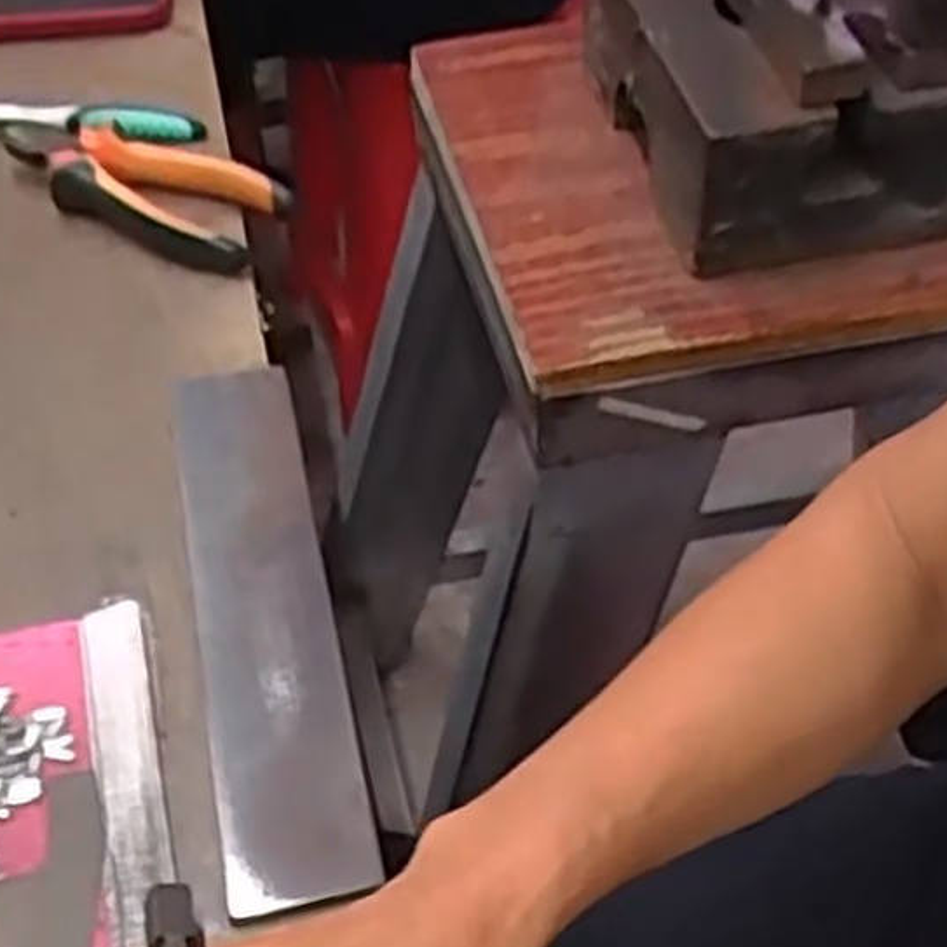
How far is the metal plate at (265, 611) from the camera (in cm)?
49.4
